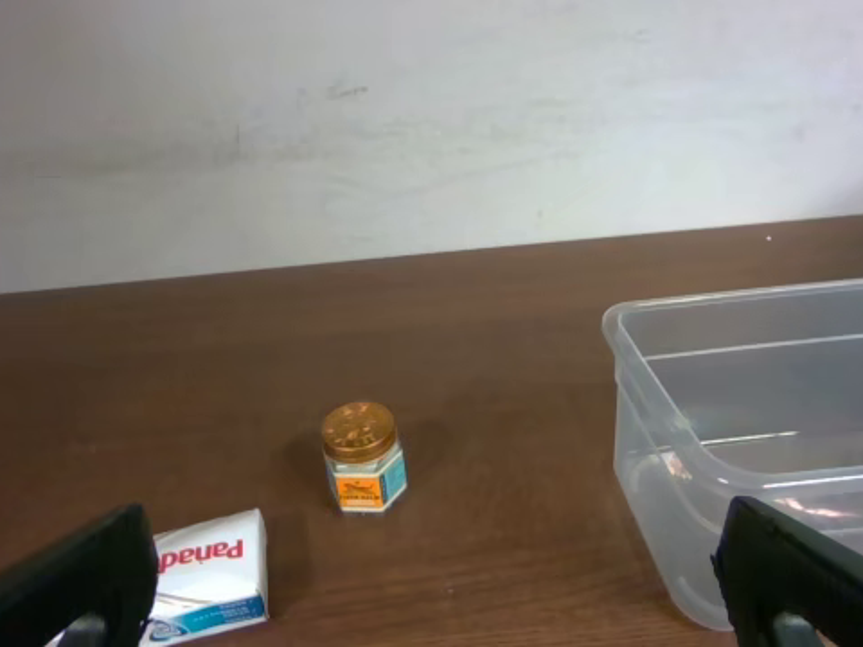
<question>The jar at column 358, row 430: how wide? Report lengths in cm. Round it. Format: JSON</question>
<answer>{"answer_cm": 4}</answer>
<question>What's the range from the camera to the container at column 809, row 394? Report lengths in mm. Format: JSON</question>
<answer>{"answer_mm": 324}</answer>
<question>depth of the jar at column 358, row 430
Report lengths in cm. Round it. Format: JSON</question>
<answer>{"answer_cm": 30}</answer>
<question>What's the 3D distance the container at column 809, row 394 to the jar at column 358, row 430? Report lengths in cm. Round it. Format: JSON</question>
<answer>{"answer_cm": 25}</answer>
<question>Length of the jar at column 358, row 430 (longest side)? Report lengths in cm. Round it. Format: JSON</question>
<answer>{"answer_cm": 6}</answer>
